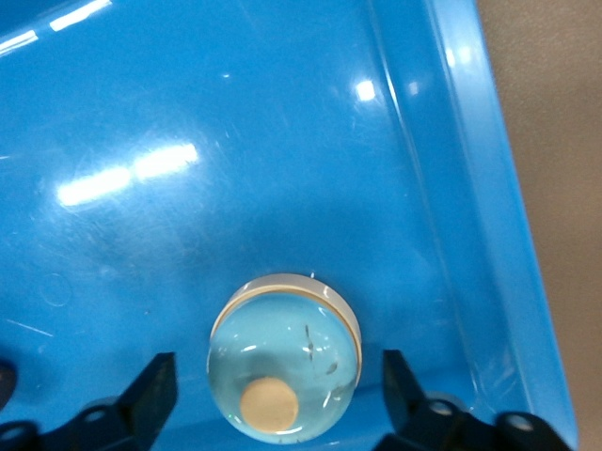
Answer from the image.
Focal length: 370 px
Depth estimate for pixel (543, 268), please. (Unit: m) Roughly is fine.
about 0.15 m
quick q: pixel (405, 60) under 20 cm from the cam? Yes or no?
yes
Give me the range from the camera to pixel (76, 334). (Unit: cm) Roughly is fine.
about 17 cm
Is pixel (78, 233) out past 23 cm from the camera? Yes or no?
no
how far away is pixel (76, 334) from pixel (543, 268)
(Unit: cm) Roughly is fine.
about 21 cm
